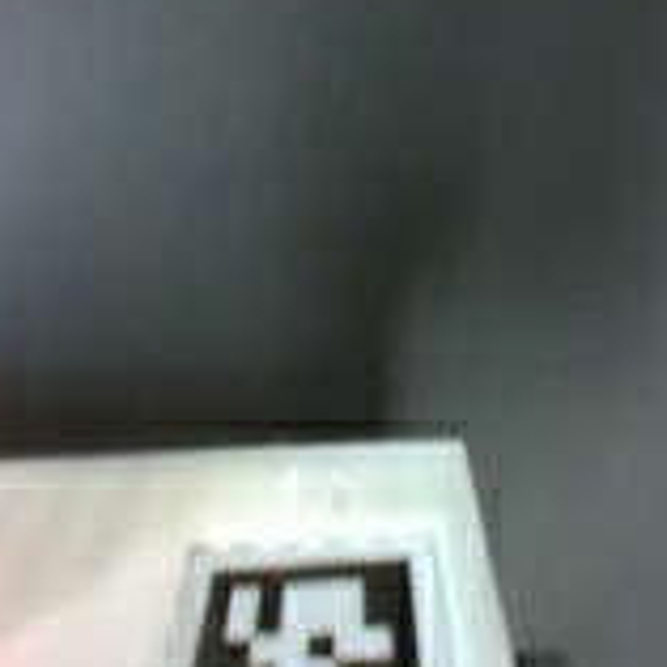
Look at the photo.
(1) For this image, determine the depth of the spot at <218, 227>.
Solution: 4.1 in
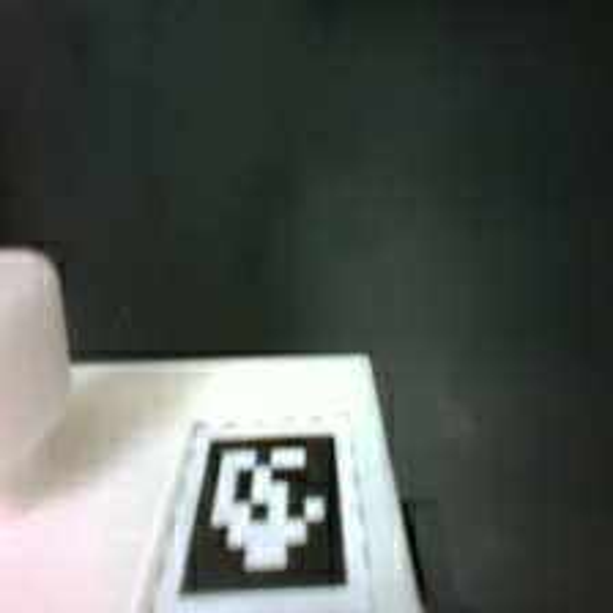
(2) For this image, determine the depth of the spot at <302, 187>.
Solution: 4.9 in
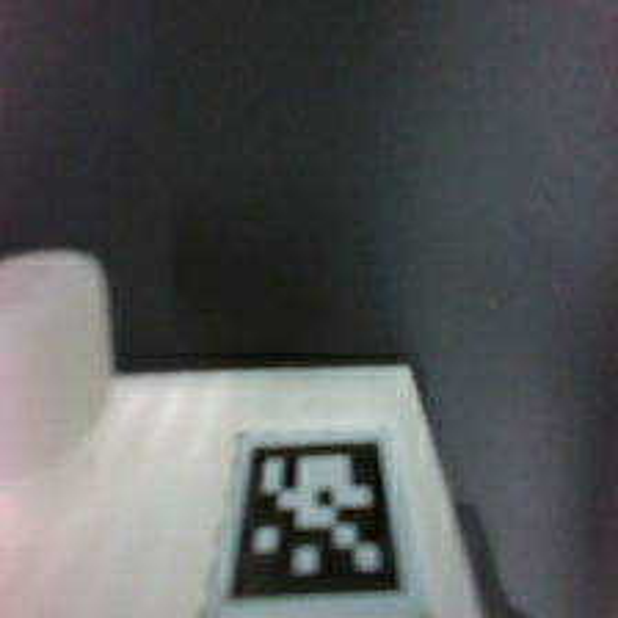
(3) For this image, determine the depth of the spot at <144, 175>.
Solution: 3.0 in
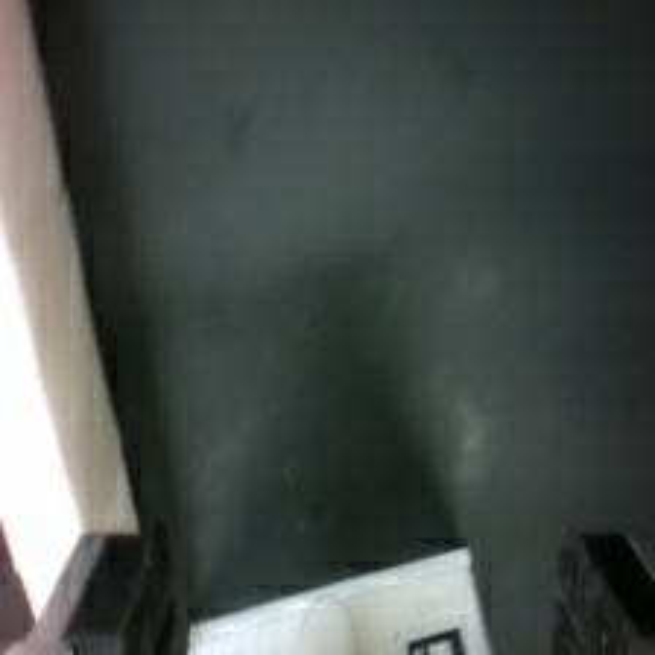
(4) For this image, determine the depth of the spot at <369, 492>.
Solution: 6.9 in
